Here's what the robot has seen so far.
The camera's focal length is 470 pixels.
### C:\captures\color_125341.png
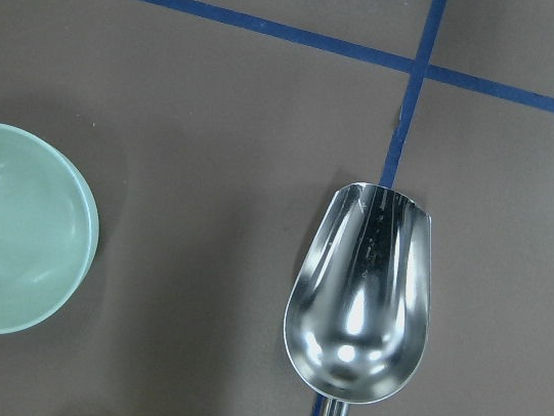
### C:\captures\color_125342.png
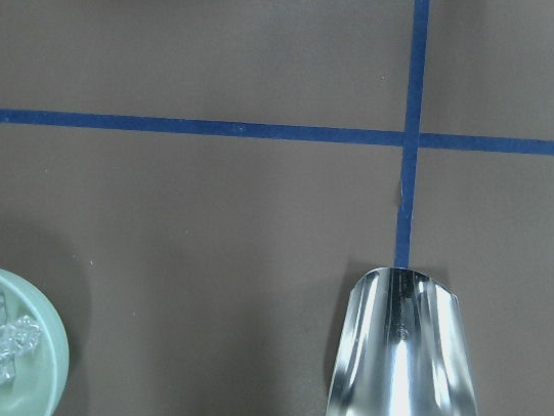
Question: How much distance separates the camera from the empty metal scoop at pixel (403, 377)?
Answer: The camera sees the empty metal scoop at pixel (403, 377) at a depth of 31 cm.

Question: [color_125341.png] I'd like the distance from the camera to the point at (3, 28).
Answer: Judging by eye, the point at (3, 28) is 35 cm from the camera.

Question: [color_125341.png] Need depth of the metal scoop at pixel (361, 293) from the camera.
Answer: The distance between the camera and the metal scoop at pixel (361, 293) comes out to 33 cm.

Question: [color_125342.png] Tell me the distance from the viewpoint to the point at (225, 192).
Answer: The distance between the camera and the point at (225, 192) comes out to 34 cm.

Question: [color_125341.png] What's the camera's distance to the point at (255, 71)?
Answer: The camera is separated from the point at (255, 71) by 35 cm.

